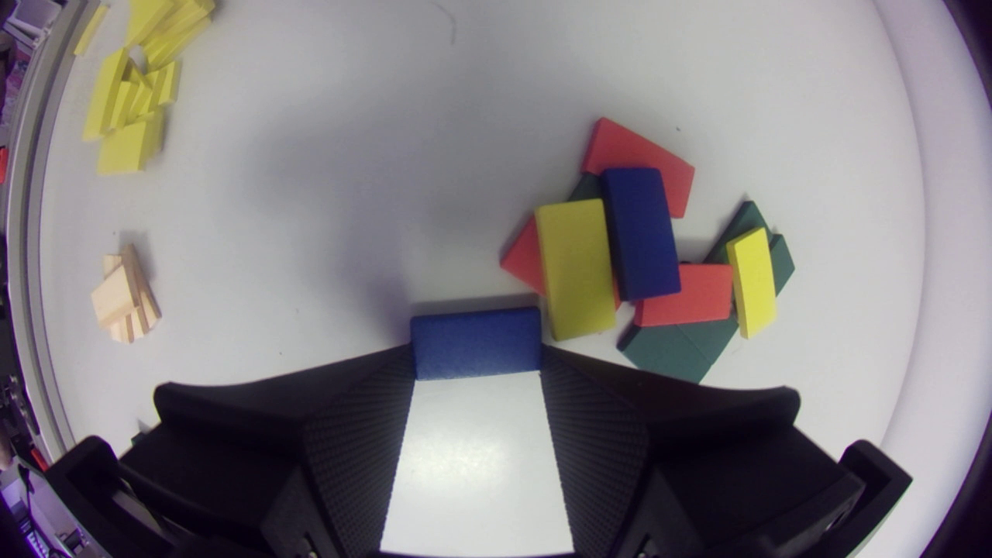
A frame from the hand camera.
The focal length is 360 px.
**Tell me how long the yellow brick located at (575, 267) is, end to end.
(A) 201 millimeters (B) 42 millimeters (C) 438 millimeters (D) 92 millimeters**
B

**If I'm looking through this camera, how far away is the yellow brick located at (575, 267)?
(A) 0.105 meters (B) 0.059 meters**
A

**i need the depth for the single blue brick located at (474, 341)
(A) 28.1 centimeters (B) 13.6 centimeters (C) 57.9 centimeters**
B

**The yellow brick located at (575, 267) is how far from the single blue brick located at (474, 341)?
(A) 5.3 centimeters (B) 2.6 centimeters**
A

